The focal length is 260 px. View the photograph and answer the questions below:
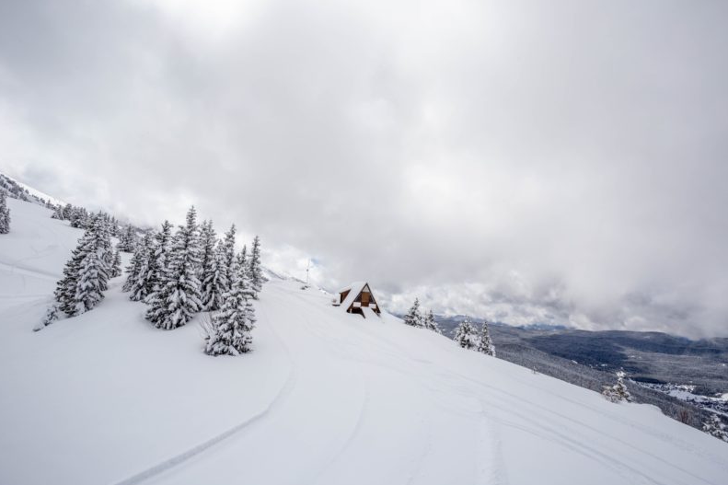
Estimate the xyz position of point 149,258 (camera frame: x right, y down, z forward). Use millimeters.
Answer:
(-24716, 1809, 30121)

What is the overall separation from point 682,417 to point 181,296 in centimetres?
5032

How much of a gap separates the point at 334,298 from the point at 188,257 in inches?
1060

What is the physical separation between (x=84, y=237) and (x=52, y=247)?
55.5m

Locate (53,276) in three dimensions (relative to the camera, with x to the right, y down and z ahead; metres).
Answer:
(-62.89, 6.92, 52.87)

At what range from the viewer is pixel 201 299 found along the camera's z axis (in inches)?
1175

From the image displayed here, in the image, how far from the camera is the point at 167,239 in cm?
2854

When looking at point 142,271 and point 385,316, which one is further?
point 385,316

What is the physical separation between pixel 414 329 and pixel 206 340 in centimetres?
2679

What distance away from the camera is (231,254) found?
126 ft

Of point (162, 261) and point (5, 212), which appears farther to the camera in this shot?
point (5, 212)

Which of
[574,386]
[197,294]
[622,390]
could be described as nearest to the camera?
[574,386]

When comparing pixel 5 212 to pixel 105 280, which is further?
pixel 5 212

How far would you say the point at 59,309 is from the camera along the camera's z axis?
1121 inches

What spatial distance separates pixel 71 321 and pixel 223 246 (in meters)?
15.4

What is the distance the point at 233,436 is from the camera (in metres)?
9.46

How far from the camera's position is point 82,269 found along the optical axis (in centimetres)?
2953

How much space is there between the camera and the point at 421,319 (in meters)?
52.0

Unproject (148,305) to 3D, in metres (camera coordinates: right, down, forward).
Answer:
(-22.31, 6.51, 27.06)

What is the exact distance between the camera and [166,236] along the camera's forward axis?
28493 millimetres

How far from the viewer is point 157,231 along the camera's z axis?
29.5 m

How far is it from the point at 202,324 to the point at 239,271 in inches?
352

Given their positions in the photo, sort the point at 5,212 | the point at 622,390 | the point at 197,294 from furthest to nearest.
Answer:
the point at 5,212 > the point at 622,390 > the point at 197,294
